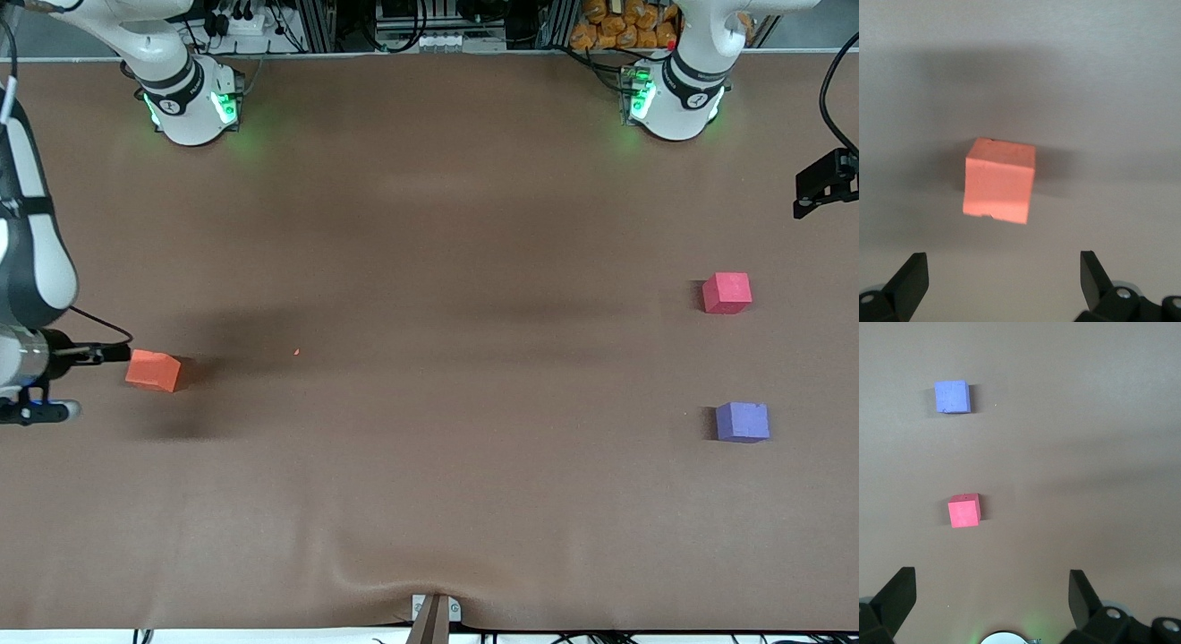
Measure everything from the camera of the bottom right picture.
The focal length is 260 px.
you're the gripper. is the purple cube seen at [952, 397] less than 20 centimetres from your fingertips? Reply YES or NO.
NO
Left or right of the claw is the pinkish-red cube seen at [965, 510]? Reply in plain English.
To bring the tool in line with the pinkish-red cube seen at [965, 510], nudge it left.
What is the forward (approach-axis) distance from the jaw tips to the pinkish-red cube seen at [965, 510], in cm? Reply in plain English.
Depth-wise, along the approach, the pinkish-red cube seen at [965, 510] lies in front of the fingers by 40.6 centimetres.
